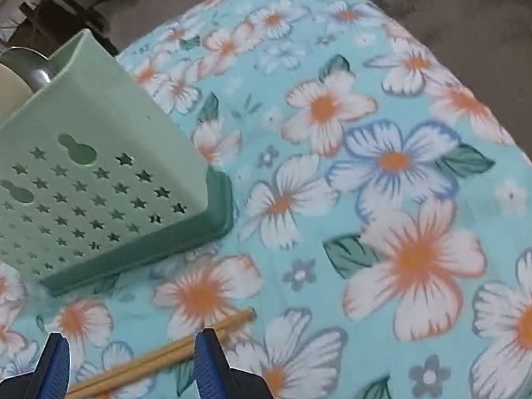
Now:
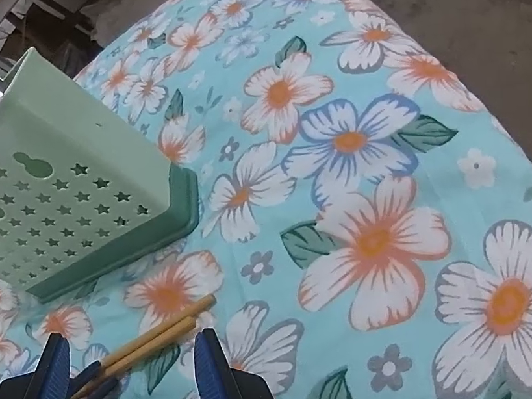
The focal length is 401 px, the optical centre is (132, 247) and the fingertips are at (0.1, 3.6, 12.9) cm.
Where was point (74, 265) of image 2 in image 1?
[95, 259]
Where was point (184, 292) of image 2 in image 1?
[220, 294]
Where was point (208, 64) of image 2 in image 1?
[246, 71]
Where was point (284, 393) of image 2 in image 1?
[326, 398]
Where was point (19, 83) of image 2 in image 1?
[77, 62]
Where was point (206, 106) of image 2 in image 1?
[244, 112]
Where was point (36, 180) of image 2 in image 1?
[77, 167]
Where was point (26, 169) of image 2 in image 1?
[69, 154]
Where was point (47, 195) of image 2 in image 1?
[84, 183]
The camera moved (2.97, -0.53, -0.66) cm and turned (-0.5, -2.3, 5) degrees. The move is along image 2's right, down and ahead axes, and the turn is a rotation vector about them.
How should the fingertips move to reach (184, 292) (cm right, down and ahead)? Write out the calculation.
Match in image 1: (220, 294)
Lens distortion: small
Without the rotation = (220, 294) rotated by (0.5, 2.3, -5) degrees = (241, 282)
Parallax in x = 241 − 184 = 57 px
Pixels from centre = 241 − 132 = 109 px
Depth = (focal length × move right − pixels from centre × move ahead) ÷ parallax = (401 × 2.97 − 109 × (-0.66)) ÷ 57 = (1190.97 − (-71.94)) ÷ 57 = 1262.91 ÷ 57 = 22.2 cm
Right of the camera = (x − centre x) × depth ÷ focal length = (184 − 132) × 22.2 ÷ 401 = 2.9 cm
Down from the camera = (y − centre y) × depth ÷ focal length = (292 − 247) × 22.2 ÷ 401 = 2.5 cm
From the fingertips = (right, down, depth) − fingertips = (2.9, 2.5, 22.2) − (0.1, 3.6, 12.9) = (2.8, -1.1, 9.3) cm
Between the fingers? no
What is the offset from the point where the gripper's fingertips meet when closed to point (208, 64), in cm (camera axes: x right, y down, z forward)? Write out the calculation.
Match in image 1: (246, 71)
Lens distortion: too large to triangulate
Depth by eye ≈ 29.1 cm
Right of the camera ≈ 6.0 cm
Down from the camera ≈ -14.6 cm
From the fingertips = (right, down, depth) − fingertips = (6.0, -14.6, 29.1) − (0.1, 3.6, 12.9) = (5.9, -18.2, 16.2) cm
Between the fingers? no
